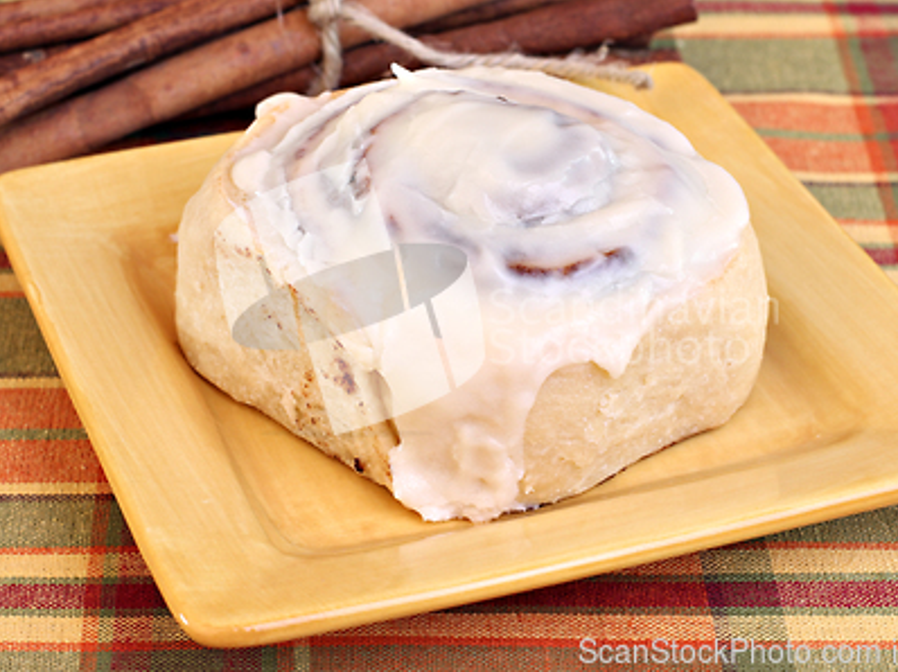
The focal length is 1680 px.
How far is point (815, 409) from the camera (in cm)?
30.7
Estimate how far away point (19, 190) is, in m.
0.333
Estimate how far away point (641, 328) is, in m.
0.283
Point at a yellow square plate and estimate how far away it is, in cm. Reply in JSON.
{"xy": [377, 553], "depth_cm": 27.0}
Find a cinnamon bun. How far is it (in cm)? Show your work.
Position in the image: (474, 283)
Opposite edges: (181, 255), (763, 314)
Size in the image = √((763 − 181)² + (314 − 255)²) = 585 px
Real size ≈ 10.1 cm
Depth = focal length × real size ÷ size in the image = 1680 × 10.1 ÷ 585 = 29.0 cm
